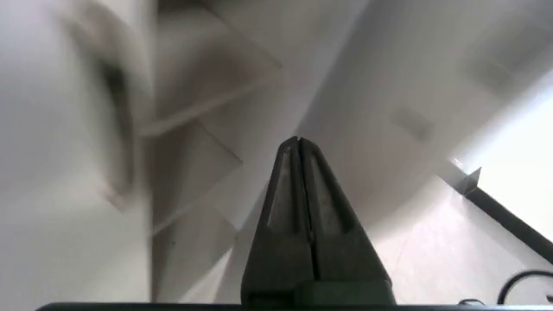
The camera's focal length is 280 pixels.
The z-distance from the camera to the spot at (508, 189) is 101.9 centimeters.
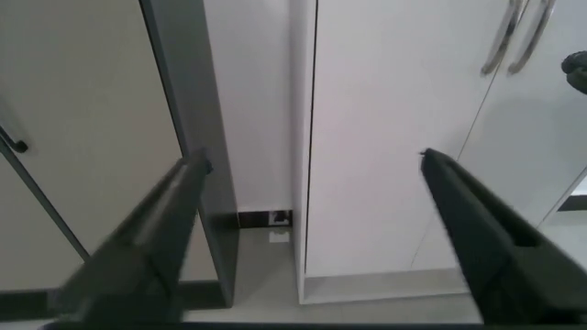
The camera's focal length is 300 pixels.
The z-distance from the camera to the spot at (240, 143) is 51.5 centimeters.
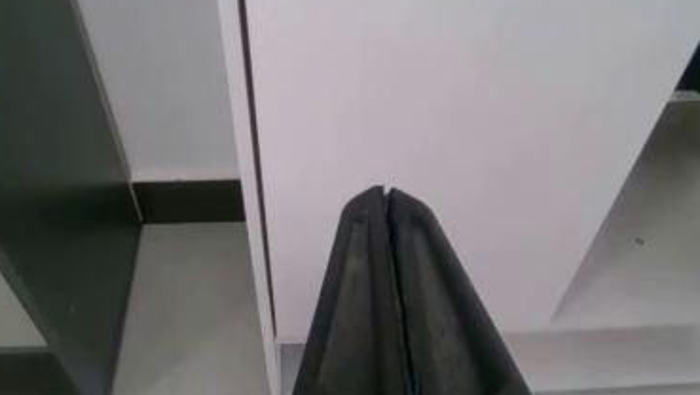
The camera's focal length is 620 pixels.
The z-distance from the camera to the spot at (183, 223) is 56.0 centimeters.
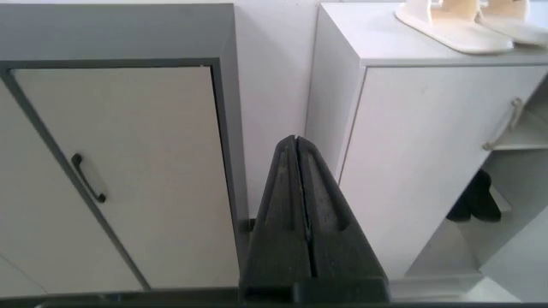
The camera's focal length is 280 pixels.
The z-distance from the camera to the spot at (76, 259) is 42.0 centimeters.
